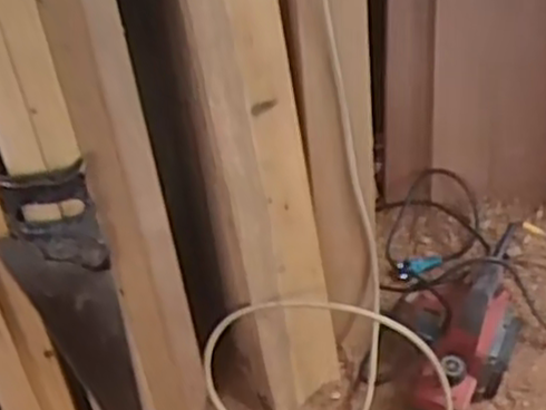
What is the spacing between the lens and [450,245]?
1.41 metres

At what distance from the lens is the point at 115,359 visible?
996 millimetres

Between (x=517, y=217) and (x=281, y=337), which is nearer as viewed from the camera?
(x=281, y=337)

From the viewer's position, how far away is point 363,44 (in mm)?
1022

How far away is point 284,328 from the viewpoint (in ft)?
3.60

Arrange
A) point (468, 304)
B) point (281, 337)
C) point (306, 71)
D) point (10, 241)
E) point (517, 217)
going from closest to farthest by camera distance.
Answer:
point (10, 241), point (306, 71), point (281, 337), point (468, 304), point (517, 217)

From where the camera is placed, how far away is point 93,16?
77.4cm

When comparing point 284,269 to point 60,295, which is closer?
point 60,295

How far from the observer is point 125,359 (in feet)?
3.30

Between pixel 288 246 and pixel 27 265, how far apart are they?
327 mm

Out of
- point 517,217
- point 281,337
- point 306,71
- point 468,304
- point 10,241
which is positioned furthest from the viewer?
point 517,217

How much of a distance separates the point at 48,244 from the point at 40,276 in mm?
45

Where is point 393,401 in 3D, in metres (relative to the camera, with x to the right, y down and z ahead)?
(0.175, 0.285, 1.177)

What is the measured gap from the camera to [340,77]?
1.02 meters

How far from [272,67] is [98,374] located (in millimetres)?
419

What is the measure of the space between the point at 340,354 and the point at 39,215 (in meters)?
0.54

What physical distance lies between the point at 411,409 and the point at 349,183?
1.149ft

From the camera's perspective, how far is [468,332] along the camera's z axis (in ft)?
3.86

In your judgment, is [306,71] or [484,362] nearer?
[306,71]

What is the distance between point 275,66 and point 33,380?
1.534 ft

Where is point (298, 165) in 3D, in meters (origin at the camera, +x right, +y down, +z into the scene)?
(0.031, -0.049, 1.015)

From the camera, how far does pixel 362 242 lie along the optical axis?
112.9 cm

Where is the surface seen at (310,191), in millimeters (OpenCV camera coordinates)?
(47, -18, 1042)
